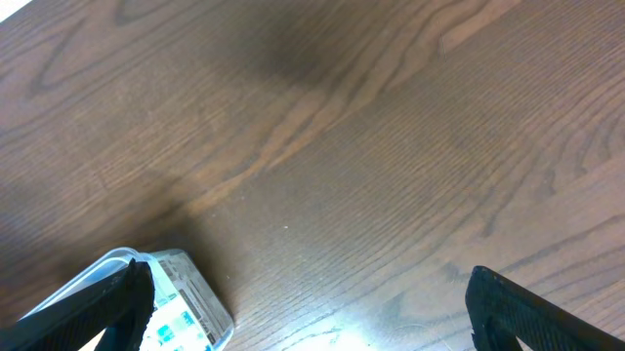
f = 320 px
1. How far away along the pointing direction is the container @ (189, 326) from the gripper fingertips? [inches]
4.8 inches ahead.
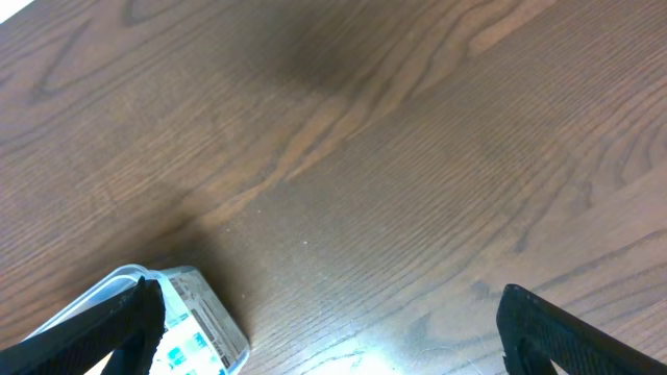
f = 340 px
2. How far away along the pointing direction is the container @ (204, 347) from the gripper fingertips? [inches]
4.8 inches ahead.
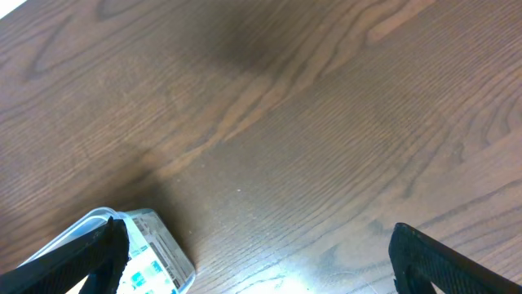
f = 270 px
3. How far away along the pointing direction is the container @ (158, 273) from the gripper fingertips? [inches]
4.8 inches ahead.
